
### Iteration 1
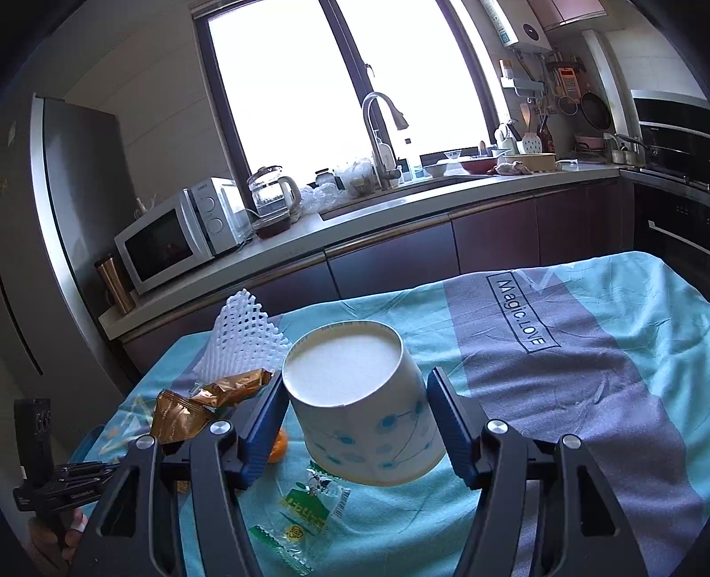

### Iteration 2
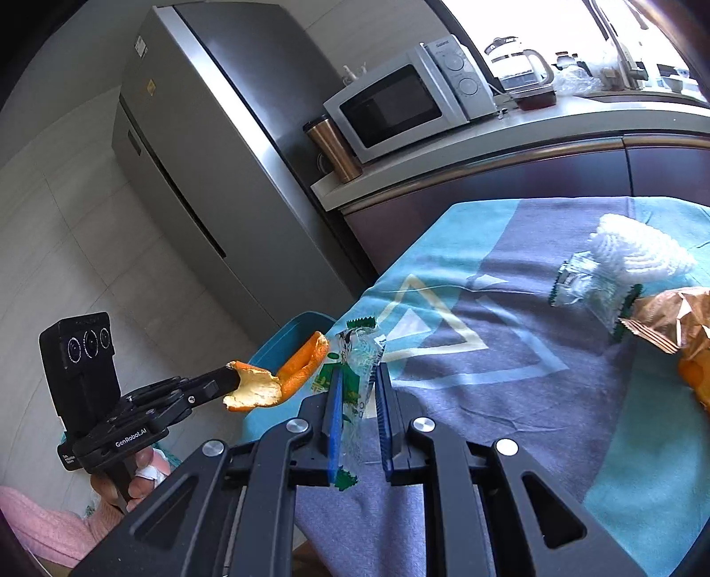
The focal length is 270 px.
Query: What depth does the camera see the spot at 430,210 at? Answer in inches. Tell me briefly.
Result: Somewhere near 22.8 inches.
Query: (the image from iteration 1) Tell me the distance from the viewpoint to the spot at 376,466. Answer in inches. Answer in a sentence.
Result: I'd estimate 4.2 inches.
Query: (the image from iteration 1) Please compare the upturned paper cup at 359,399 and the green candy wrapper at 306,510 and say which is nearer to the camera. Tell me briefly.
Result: The upturned paper cup, I think.
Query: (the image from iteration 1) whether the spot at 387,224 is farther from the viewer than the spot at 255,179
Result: no
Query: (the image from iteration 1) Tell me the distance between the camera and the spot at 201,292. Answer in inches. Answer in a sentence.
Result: Its depth is about 24.4 inches.
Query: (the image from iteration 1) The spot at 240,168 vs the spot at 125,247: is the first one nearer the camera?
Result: no
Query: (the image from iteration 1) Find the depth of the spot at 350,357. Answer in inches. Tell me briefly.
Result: Approximately 4.3 inches.
